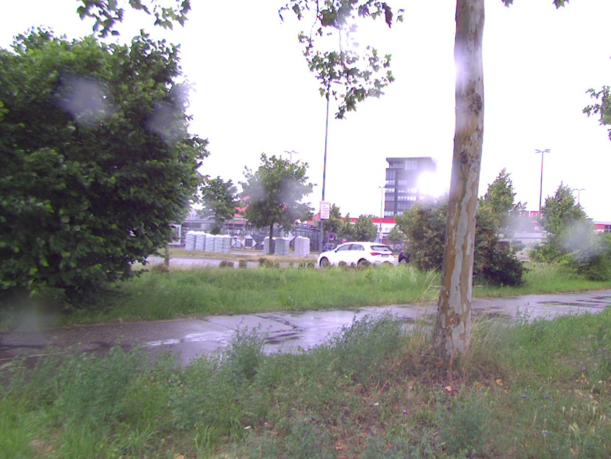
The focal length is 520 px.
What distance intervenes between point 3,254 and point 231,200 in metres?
51.0

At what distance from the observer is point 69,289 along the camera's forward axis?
9.69 metres

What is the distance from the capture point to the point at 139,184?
29.5ft

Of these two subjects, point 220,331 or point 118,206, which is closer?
point 220,331

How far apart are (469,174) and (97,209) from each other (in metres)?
6.88

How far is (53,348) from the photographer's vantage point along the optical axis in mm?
6833

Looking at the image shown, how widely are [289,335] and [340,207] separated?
46889mm

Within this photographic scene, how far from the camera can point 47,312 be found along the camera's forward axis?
899cm

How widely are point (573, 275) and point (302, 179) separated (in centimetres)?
2119

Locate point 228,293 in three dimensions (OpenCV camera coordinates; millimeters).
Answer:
(-1760, 1442, 12170)

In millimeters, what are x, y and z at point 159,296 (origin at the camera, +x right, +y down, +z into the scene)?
(-2862, 1280, 10426)

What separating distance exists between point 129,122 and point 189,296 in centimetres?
364

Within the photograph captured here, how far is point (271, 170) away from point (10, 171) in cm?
2981

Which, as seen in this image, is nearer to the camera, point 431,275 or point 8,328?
point 8,328

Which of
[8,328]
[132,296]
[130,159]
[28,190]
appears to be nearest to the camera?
[8,328]

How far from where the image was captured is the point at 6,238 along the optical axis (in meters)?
8.46

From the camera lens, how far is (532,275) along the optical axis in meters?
19.7

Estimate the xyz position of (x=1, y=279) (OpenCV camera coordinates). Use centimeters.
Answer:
(-470, 76, 838)

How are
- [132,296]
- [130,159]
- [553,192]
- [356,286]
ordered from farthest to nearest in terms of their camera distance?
[553,192] → [356,286] → [132,296] → [130,159]

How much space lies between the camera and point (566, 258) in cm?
2098

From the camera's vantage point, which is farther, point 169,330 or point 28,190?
point 28,190

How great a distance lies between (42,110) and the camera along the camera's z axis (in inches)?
348

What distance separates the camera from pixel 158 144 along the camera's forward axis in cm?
911
